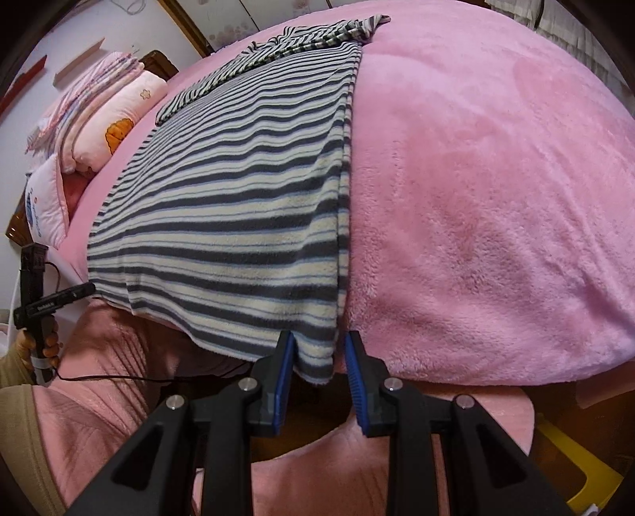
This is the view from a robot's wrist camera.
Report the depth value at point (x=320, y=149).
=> 126 millimeters
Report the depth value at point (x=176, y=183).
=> 178 millimeters
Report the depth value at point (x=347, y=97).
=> 133 millimeters
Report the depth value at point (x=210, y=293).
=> 145 millimeters
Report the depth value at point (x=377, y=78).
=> 139 millimeters
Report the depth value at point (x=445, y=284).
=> 96 millimeters
